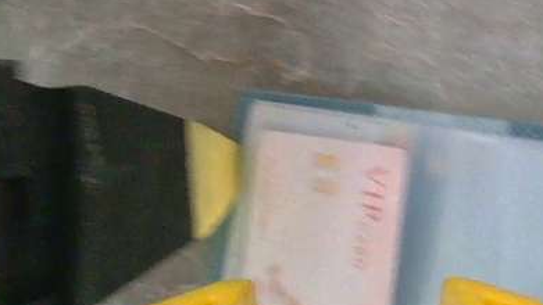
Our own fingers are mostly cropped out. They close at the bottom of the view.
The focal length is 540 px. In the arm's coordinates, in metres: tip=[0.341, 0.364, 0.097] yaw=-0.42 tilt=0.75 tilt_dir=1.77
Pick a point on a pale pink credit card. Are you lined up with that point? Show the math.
Pale pink credit card: at (320, 255)
Going straight down, the gripper lands at: (471, 249)
Gap right in the image: about -0.043 m
Gap up in the image: about -0.003 m
Image right, in the arm's axes = (cos(yaw), sin(yaw)) = (cos(-0.42), sin(-0.42)) = (0.913, -0.408)
Image up, in the arm's axes = (-sin(yaw), cos(yaw)) = (0.408, 0.913)
Move = gap right * image right + gap up * image up = -0.043 * (0.913, -0.408) + (-0.003) * (0.408, 0.913) = (-0.040, 0.015) m
Target = tip + move = (0.341, 0.364) + (-0.040, 0.015) = (0.301, 0.379) m
Distance to move = sqrt((-0.040)^2 + 0.015^2) = 0.043 m
Lined up (within 0.02 m)? 0.043 >= 0.02, so no
